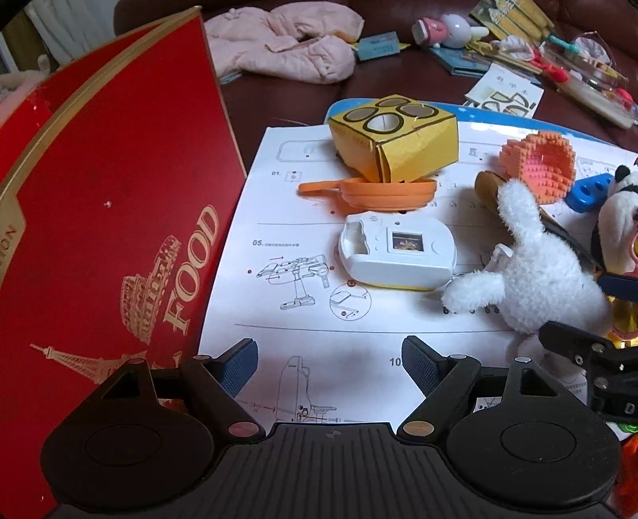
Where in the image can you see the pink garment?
<287, 44>
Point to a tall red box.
<111, 219>
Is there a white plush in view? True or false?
True.
